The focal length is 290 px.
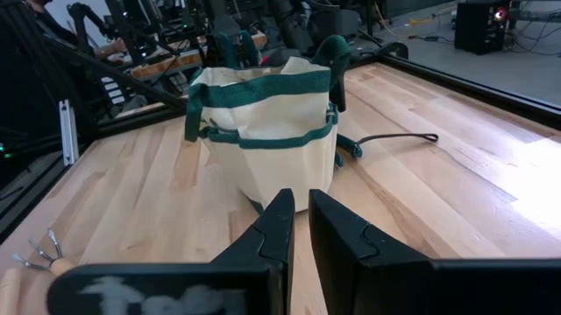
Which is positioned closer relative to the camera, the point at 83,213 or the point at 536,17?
the point at 83,213

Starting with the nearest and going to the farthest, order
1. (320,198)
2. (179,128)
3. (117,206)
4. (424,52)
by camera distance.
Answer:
1. (320,198)
2. (117,206)
3. (179,128)
4. (424,52)

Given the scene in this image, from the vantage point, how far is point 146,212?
0.381m

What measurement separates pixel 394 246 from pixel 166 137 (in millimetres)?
589

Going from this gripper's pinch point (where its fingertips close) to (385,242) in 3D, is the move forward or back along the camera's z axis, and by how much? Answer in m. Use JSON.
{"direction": "back", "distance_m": 0.044}

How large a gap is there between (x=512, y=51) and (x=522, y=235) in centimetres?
343.4

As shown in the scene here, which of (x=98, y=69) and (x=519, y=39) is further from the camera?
(x=519, y=39)

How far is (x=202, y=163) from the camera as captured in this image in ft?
1.520

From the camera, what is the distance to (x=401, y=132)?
0.413 m

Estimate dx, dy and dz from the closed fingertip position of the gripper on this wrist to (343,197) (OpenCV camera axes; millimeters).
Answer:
(62, 29, 216)

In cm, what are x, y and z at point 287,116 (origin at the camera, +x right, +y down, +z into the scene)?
(0.6, -3.1, 22.6)

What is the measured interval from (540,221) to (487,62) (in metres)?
3.113

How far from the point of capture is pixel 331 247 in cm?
7.7

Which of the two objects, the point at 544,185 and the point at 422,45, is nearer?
the point at 544,185

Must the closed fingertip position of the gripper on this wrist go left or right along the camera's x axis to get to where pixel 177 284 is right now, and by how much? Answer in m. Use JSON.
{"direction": "left", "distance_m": 0.023}

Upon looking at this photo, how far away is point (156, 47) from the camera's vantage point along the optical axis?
205.3 centimetres

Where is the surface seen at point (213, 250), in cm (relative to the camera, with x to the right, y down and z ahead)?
(-6.8, 9.9, 29.7)

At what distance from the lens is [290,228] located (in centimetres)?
7.5

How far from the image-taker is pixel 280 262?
0.187 ft

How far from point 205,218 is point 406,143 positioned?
281 mm

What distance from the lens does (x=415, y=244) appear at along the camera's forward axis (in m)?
0.252

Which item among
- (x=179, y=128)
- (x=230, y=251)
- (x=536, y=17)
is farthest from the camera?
(x=536, y=17)

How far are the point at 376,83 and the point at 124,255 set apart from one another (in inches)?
21.16

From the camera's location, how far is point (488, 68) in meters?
2.538

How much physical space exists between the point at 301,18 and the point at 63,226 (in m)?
0.444

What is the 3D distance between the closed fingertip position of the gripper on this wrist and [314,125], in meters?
0.133

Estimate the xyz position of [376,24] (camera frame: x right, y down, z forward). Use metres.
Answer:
(1.572, -2.111, 4.585)
